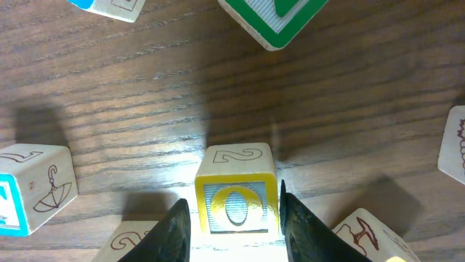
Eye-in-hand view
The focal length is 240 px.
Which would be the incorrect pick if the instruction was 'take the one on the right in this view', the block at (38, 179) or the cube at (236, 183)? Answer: the block
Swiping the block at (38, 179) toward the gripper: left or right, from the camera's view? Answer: right
